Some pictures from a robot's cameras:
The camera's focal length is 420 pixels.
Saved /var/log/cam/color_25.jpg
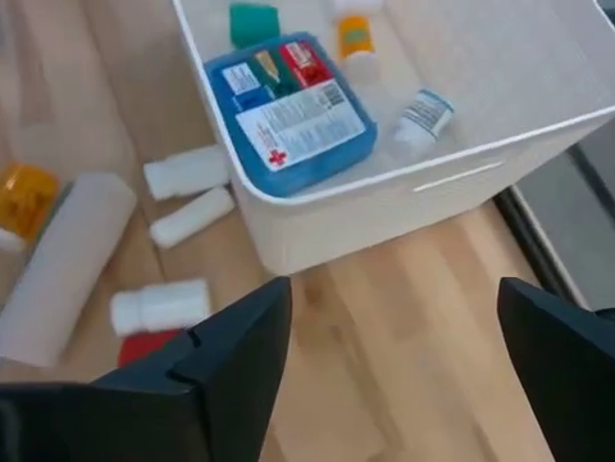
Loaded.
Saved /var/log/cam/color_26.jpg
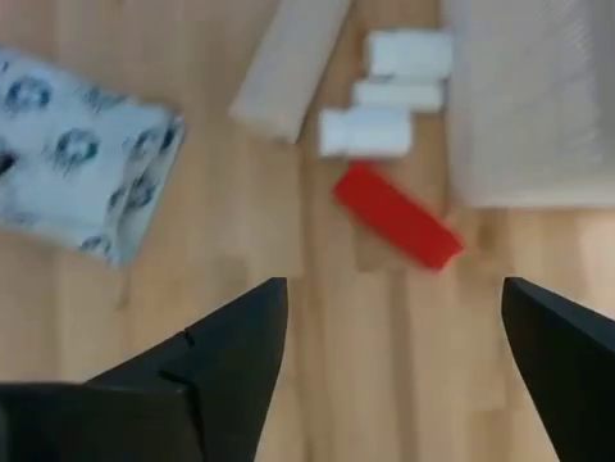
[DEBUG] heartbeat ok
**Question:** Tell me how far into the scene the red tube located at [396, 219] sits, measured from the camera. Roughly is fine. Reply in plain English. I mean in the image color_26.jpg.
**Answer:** I'd say 33cm.

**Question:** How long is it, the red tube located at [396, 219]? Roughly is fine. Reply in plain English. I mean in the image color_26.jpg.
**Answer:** I'd guess 11cm.

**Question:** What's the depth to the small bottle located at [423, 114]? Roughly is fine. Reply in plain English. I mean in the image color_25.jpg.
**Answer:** It's 45cm away.

